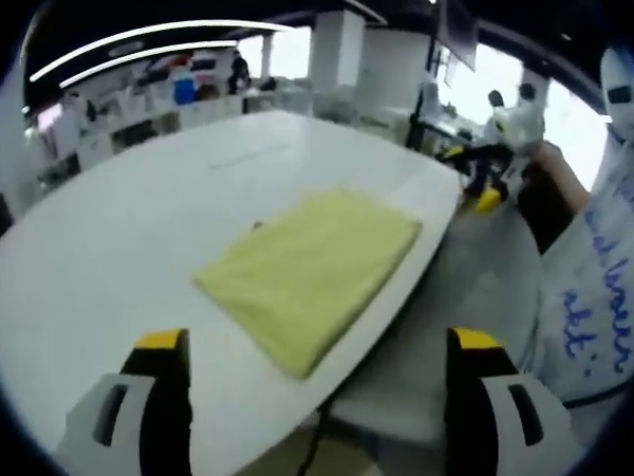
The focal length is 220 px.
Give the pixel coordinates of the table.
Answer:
[97,264]

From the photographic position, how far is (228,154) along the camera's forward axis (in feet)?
2.083

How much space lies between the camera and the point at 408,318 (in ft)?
0.920

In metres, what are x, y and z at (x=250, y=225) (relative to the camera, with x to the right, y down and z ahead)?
(-0.116, -0.022, 0.385)

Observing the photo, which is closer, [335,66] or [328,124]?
[328,124]

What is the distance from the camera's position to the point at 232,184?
49.2 cm

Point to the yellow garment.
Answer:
[309,270]

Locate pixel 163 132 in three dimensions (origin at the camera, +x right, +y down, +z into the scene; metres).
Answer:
(-2.044, -1.400, 2.236)

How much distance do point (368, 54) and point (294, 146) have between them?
15.968 ft

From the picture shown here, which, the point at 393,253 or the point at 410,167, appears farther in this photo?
the point at 410,167

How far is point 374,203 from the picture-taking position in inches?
18.65

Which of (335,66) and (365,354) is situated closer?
(365,354)

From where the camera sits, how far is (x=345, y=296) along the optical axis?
0.933 ft

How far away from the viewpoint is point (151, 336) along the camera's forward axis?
7.6 cm

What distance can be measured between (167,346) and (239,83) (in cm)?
309.9

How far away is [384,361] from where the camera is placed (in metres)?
0.232

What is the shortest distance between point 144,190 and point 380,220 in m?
0.584

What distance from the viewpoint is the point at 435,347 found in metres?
0.243

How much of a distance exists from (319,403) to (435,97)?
1.330 meters
